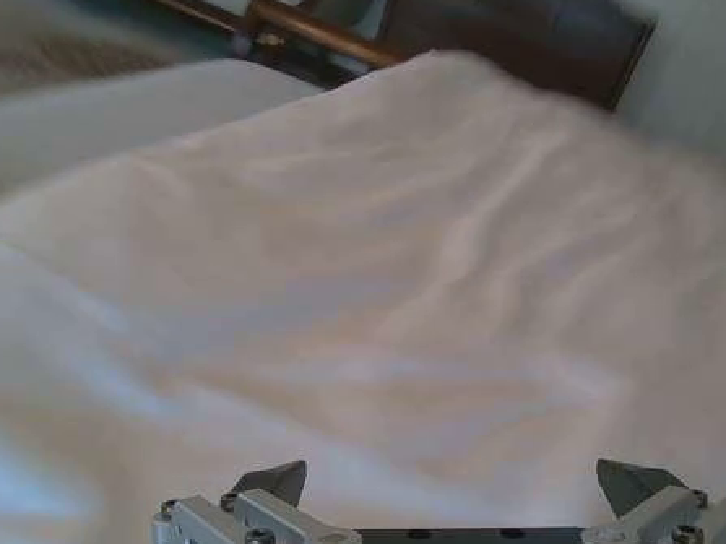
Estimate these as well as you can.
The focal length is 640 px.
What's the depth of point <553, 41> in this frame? Approximately 113.1 in
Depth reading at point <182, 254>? Approximately 16.0 in
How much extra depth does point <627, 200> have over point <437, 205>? Approximately 9.2 in
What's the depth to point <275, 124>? Approximately 27.0 in
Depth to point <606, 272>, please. Approximately 25.2 in
